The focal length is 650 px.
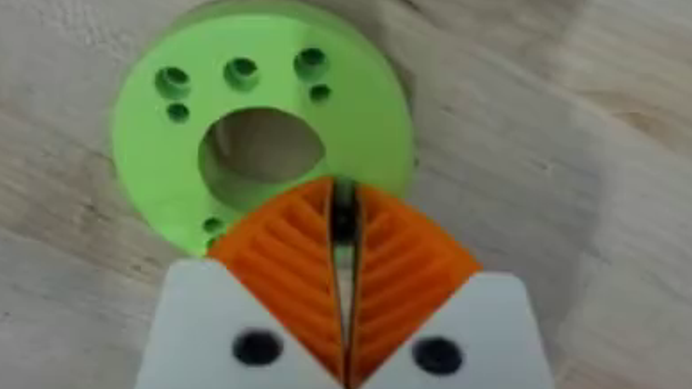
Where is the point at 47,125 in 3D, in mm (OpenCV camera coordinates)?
(-95, -22, 206)

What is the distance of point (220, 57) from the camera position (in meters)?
0.187

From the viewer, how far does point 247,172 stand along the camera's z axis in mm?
217

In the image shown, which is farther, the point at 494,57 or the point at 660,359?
the point at 660,359

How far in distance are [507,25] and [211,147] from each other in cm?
9.9

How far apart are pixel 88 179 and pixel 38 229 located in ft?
0.100

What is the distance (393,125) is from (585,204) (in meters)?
0.076

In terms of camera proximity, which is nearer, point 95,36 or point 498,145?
point 95,36

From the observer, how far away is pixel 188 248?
0.216 m

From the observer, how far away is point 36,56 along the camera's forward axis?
0.634 feet

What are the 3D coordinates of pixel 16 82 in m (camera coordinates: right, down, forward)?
(-0.101, -0.034, 0.198)

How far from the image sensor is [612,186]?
22.3cm

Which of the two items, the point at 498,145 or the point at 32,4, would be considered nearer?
the point at 32,4

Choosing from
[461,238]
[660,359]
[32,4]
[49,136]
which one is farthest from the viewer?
[660,359]

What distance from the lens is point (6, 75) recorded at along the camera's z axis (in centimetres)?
19.6

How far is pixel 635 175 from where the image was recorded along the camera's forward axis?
0.221 meters

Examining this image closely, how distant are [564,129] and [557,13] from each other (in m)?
0.039

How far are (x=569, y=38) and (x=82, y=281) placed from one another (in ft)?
0.617

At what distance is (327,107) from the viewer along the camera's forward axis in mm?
200

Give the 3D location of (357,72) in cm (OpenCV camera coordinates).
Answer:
(0.3, -3.4, 18.0)

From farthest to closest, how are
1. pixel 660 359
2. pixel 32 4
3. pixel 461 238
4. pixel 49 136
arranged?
pixel 660 359 → pixel 461 238 → pixel 49 136 → pixel 32 4

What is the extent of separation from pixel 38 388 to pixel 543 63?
23.8cm

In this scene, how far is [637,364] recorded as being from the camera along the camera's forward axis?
0.887ft
